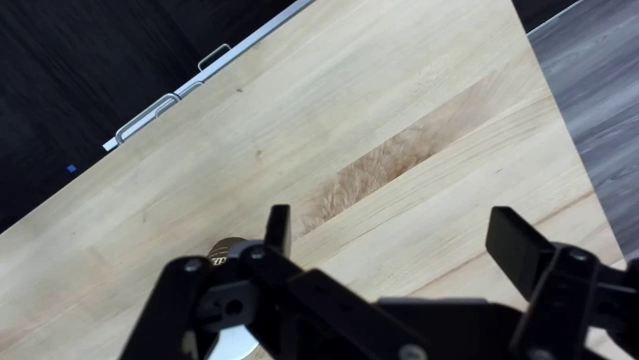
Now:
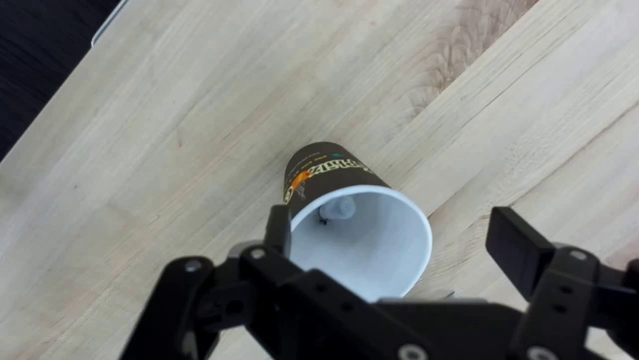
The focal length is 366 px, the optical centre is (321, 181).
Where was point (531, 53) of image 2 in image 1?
[392, 208]
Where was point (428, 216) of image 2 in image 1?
hidden
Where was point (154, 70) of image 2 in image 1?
[137, 176]
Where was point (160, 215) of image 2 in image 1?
[122, 262]
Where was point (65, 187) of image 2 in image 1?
[66, 232]
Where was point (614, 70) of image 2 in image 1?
[457, 230]
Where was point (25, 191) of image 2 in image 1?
[41, 230]
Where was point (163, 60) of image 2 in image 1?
[144, 171]
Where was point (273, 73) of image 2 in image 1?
[211, 190]
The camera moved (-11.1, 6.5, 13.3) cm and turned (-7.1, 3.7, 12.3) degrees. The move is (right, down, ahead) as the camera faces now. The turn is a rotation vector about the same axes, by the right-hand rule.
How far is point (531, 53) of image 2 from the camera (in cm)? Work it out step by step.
Match in image 1: (392, 208)
Lens distortion: small
Without the rotation = (392, 208) rotated by (7.1, -3.7, -12.3) degrees = (367, 150)
Disparity in x = 367 − 531 = -164 px
Pixels from centre = 367 − 321 = 46 px
Depth = (focal length × move right − pixels from centre × move ahead) ÷ disparity = (366 × (-11.1) − 46 × 13.3) ÷ (-164) = (-4062.6 − 611.8) ÷ (-164) = -4674.4 ÷ (-164) = 28.5 cm
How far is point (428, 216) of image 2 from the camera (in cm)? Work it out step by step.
Match in image 1: hidden, so can't triangulate
Depth by eye ≈ 33.7 cm
